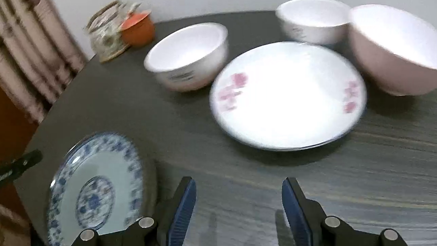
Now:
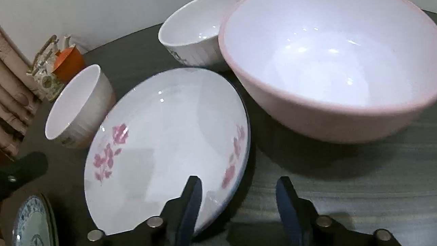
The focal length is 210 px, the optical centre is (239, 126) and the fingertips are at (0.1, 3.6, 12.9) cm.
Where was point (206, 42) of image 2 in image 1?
[325, 28]
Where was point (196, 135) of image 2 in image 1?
[314, 86]
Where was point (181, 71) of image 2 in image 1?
[297, 44]
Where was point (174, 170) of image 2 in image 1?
[294, 109]
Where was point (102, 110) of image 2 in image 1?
[223, 58]
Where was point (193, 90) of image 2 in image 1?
[310, 57]
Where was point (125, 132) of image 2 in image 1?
[245, 79]
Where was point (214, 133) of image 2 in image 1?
[330, 86]
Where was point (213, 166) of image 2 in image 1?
[330, 104]
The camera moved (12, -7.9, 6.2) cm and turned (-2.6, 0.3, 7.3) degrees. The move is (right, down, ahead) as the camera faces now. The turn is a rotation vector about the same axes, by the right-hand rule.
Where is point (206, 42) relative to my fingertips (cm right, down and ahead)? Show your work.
Match in image 1: (325, 28)
Lens distortion: too large to triangulate
Estimated depth ≈ 16.6 cm
Right of the camera ≈ -2.8 cm
Down from the camera ≈ -7.1 cm
Offset = (right, down, depth) − fingertips = (-2.8, -7.1, 16.6) − (0.1, 3.6, 12.9) = (-2.9, -10.7, 3.7) cm
If I closed now, would that point be between the fingertips? no
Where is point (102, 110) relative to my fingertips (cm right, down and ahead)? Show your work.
Match in image 1: (223, 58)
Lens distortion: too large to triangulate
Estimated depth ≈ 20.0 cm
Right of the camera ≈ -15.6 cm
Down from the camera ≈ -1.8 cm
Offset = (right, down, depth) − fingertips = (-15.6, -1.8, 20.0) − (0.1, 3.6, 12.9) = (-15.7, -5.4, 7.1) cm
If I closed now, would that point be between the fingertips? no
